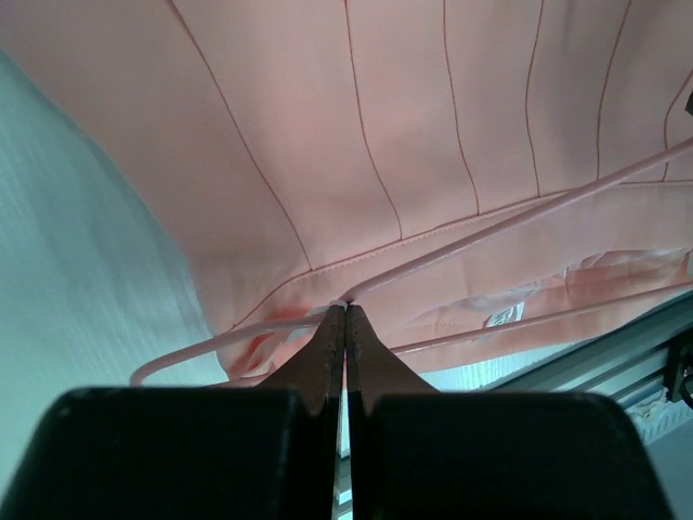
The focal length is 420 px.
1. At what distance from the camera does point (334, 197) appear?
18.2 cm.
2. Could you estimate how far point (584, 276) is from the camera?
26.0 cm.
3. From the camera's point of view, is point (193, 160) or point (371, 334) farther away?
Point (193, 160).
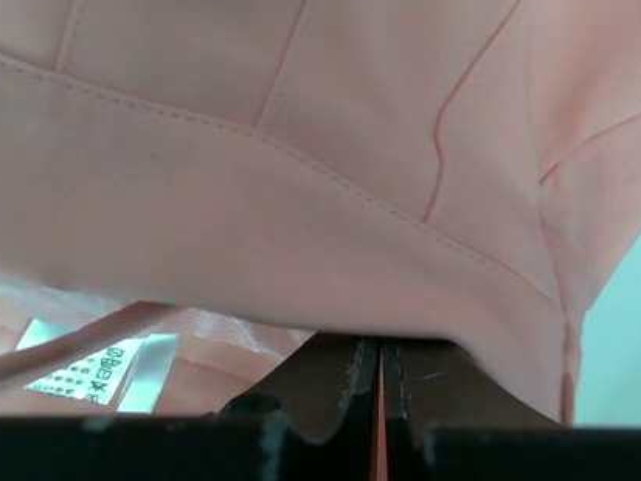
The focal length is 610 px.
4. At what distance from the camera does point (343, 64) appear?
17.3 cm.
5. Could you estimate how far point (318, 41) is from the camera?
17.2 cm.
6. From the camera's point of view, is point (6, 28) or point (564, 155) farther away?
Point (564, 155).
